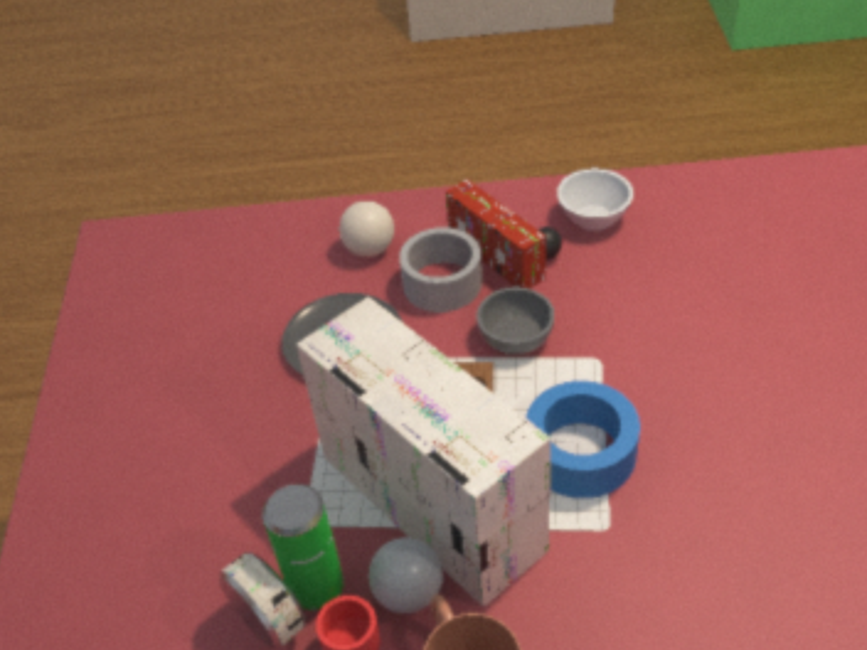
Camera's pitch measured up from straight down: 44°
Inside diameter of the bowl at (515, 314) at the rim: 3 in
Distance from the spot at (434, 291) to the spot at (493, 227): 4 in
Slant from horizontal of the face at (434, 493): 90°
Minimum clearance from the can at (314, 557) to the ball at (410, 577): 1 in
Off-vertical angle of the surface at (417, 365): 90°
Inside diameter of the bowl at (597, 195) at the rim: 3 in
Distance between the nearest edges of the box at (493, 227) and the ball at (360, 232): 3 in
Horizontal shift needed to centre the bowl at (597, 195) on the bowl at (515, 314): 9 in
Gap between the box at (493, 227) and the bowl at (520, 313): 1 in
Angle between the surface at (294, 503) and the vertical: 90°
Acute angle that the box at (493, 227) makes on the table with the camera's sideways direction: 52°
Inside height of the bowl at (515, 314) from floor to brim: 1 in
